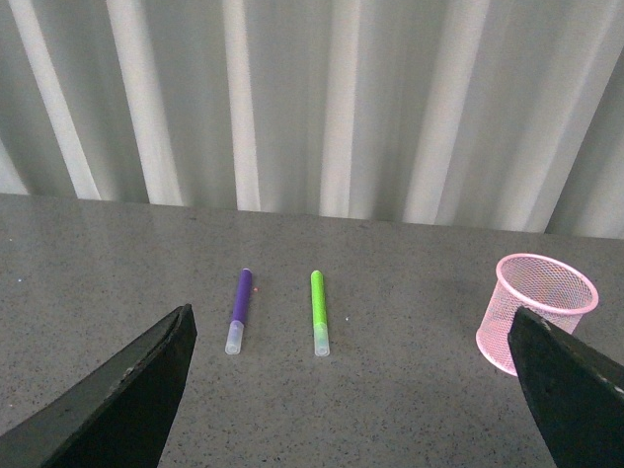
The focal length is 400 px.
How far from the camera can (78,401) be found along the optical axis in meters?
0.07

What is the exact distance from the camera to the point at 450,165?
616mm

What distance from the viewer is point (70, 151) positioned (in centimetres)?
64.5

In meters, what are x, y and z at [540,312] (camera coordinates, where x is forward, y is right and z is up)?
(0.351, 0.206, -0.071)

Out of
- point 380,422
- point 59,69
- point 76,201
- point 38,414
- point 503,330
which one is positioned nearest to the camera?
point 38,414

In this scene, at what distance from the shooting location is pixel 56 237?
58.9cm

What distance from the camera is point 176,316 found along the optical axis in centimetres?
9.1

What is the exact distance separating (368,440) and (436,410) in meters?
0.07

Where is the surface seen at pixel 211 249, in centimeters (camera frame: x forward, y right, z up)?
(57.9, -14.7, -2.3)

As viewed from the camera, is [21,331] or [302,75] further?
[302,75]

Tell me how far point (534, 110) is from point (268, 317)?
1.604ft

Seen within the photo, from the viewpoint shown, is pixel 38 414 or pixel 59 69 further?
pixel 59 69

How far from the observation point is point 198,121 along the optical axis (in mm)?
643

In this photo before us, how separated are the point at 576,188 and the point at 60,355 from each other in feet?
2.53

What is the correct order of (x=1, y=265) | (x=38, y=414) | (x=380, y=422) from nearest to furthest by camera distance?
1. (x=38, y=414)
2. (x=380, y=422)
3. (x=1, y=265)

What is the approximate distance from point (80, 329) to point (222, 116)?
371 mm

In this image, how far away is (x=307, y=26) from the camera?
1.817 ft

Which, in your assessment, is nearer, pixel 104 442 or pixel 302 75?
pixel 104 442

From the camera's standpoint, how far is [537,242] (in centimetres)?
64.3

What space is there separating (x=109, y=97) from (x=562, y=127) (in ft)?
2.28

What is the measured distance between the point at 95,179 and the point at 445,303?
0.60 metres

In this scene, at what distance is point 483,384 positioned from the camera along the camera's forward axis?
38.8 centimetres

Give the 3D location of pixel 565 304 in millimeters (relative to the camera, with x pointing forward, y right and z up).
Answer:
(393, 256, -71)
